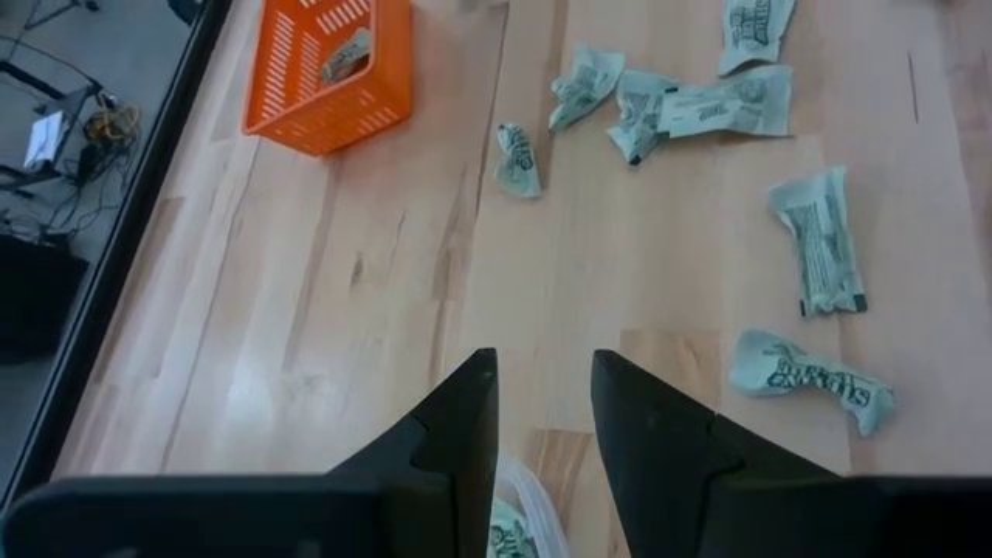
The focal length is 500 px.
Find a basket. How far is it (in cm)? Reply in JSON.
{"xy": [312, 115], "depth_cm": 32.9}
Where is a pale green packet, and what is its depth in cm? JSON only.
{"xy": [777, 366], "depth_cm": 19.0}
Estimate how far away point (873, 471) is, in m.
0.176
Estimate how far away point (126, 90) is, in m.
2.663
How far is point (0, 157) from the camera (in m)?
2.580
